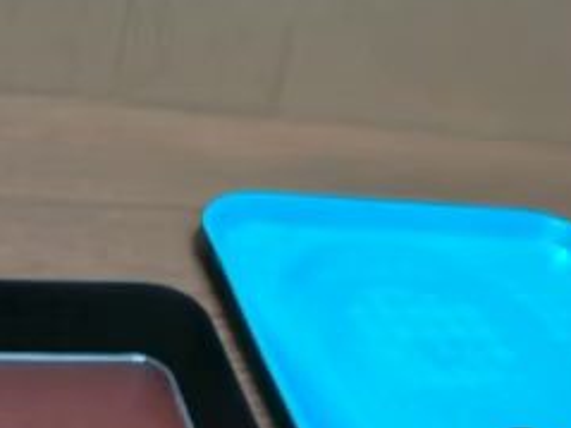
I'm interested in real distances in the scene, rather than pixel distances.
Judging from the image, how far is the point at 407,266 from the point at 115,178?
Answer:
approximately 0.195 m
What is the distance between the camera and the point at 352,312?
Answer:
approximately 0.457 m
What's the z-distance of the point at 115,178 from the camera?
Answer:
approximately 0.510 m
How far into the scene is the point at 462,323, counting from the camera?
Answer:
approximately 0.479 m
